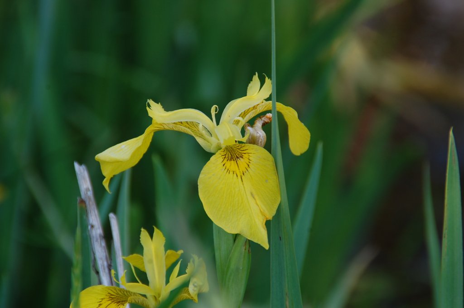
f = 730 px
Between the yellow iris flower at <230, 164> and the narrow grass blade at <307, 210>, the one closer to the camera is the yellow iris flower.
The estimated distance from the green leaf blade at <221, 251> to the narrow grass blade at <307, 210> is 8.7 cm.
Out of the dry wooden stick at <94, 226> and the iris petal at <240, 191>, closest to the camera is the iris petal.
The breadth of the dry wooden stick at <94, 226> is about 0.6 cm.
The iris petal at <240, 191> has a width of 3.2 cm.
